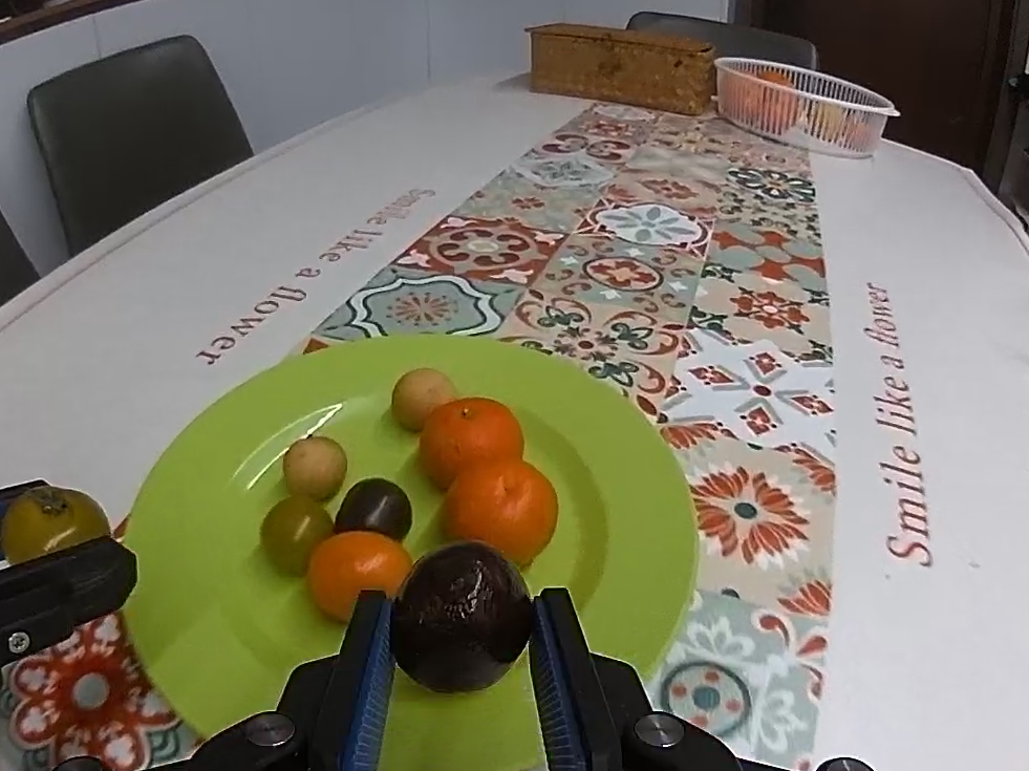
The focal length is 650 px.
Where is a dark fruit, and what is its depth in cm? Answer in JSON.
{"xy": [462, 618], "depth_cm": 11.1}
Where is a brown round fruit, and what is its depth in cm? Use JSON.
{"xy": [421, 390], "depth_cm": 28.0}
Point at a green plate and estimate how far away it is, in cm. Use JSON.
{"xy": [217, 622], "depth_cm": 21.2}
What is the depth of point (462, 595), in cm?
11.2
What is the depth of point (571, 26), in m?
0.808
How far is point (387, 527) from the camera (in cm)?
23.3
